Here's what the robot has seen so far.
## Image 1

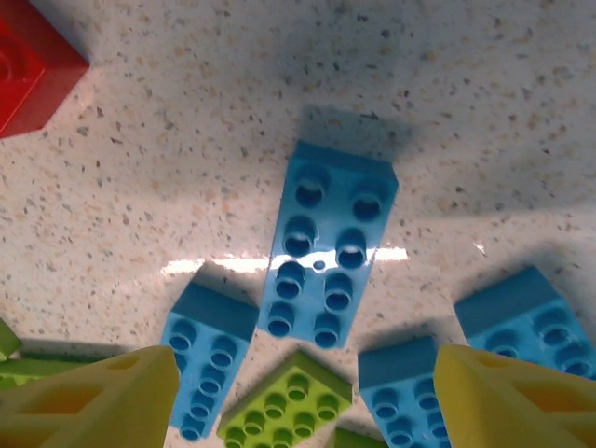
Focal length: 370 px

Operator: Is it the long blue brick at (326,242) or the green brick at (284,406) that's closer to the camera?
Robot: the long blue brick
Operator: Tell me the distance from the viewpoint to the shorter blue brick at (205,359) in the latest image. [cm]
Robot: ~13.9 centimeters
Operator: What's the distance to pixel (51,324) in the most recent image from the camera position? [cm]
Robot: ~16.7 centimeters
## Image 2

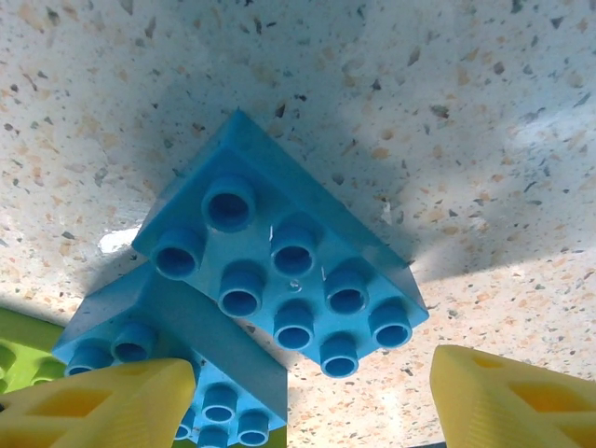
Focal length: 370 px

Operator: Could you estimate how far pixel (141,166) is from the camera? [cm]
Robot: ~8.4 centimeters
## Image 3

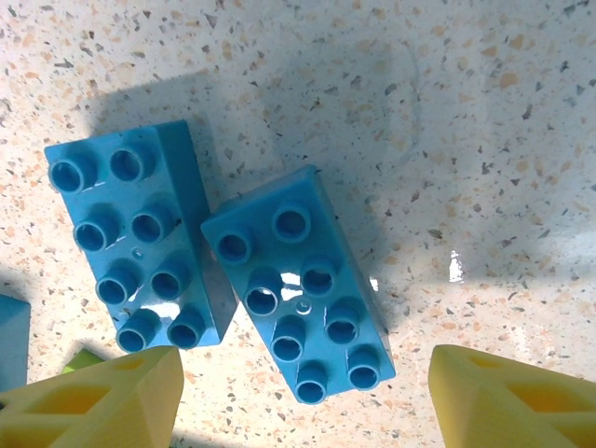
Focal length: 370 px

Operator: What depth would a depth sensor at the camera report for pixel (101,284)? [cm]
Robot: ~10.1 centimeters
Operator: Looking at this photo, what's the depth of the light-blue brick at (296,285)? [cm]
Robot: ~9.8 centimeters
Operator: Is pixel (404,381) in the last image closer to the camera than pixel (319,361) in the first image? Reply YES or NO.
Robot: YES
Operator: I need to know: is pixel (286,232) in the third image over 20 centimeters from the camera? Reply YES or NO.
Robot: NO
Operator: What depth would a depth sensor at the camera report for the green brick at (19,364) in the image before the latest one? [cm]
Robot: ~10.8 centimeters
